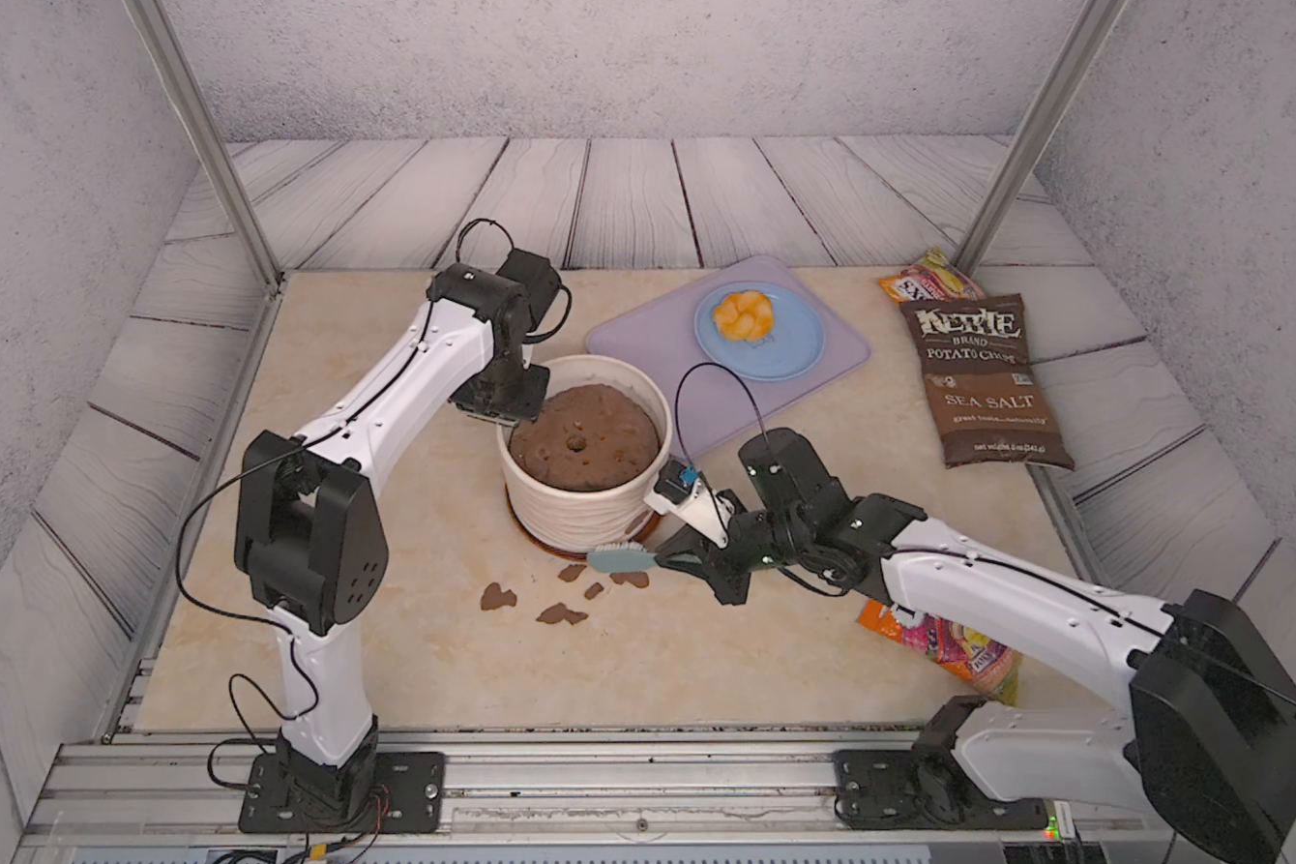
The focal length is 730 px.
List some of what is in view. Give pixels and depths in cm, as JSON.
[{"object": "small brown mud flake", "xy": [557, 611], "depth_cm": 87.3}, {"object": "golden knotted bread roll", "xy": [744, 316], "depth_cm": 112.3}, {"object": "orange snack packet at back", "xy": [931, 277], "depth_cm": 118.0}, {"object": "brown Kettle chips bag", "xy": [971, 351], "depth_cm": 107.3}, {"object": "blue round plate", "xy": [794, 345], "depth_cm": 112.6}, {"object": "lilac plastic tray", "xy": [839, 348], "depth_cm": 111.9}]
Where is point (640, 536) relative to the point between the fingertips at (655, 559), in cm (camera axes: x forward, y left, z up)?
10.4, 0.7, -0.5
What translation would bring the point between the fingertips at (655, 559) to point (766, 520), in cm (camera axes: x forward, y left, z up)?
-8.3, -10.0, 6.5
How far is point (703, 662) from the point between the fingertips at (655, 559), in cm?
14.7
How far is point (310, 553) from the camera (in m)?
0.49
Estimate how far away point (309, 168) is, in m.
1.12
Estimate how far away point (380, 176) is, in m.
1.13
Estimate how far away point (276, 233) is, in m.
1.21
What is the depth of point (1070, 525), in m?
0.99
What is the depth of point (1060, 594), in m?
0.49
